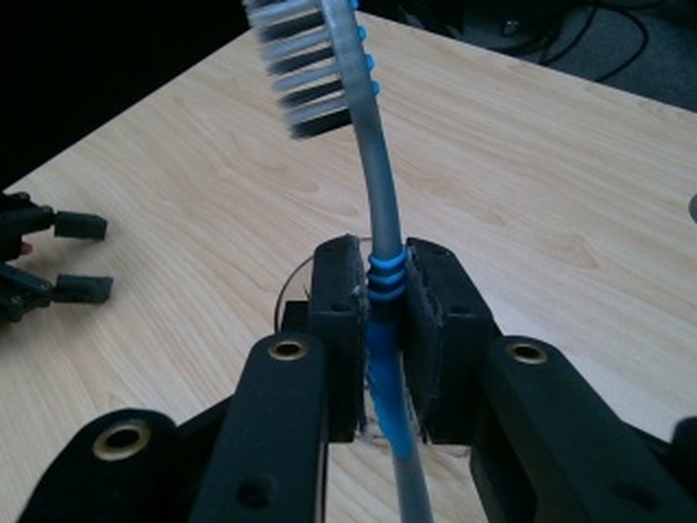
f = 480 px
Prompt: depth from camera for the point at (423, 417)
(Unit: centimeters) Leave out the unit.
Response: 8.3

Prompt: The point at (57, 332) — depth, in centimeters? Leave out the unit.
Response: 36.8

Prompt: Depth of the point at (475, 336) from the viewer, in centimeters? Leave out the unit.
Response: 7.6

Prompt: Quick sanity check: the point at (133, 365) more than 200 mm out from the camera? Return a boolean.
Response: true

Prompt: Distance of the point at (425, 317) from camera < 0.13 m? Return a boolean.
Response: true

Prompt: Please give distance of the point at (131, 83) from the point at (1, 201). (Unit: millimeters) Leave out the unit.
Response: 374

